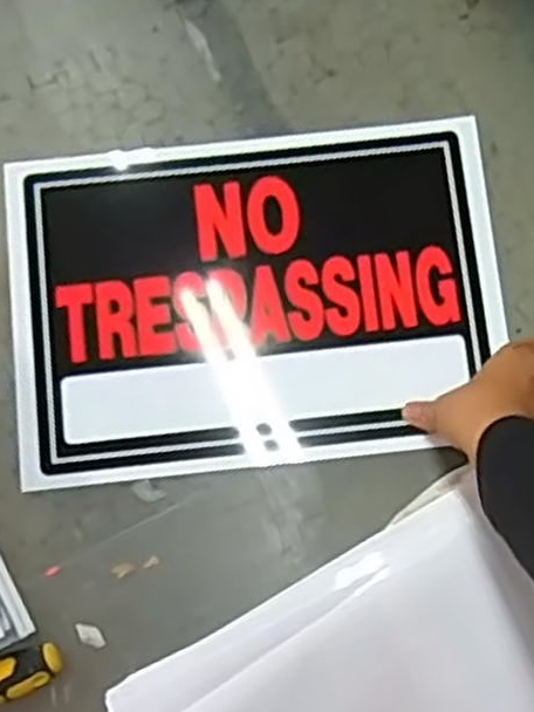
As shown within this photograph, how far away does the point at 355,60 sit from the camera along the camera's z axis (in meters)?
0.753

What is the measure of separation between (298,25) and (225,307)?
0.799 feet

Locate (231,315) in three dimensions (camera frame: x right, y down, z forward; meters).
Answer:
(-0.024, -0.026, 0.684)

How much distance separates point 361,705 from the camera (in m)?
0.526

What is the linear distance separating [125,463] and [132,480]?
1.5cm

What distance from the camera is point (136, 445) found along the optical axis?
2.167 feet

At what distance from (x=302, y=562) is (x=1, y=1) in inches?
19.48

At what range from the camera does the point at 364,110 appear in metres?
0.738

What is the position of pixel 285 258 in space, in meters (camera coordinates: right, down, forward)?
(0.016, -0.069, 0.697)

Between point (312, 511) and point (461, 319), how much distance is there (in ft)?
0.589

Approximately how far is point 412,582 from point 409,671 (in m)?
0.055

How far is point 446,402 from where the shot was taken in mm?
545

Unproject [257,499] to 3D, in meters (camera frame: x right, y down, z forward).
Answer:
(-0.006, 0.102, 0.631)

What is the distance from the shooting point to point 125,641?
61.0 cm

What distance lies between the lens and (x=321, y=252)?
27.34 inches

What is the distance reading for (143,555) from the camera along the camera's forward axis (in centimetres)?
63.0

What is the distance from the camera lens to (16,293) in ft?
2.292

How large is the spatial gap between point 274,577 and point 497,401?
0.665ft
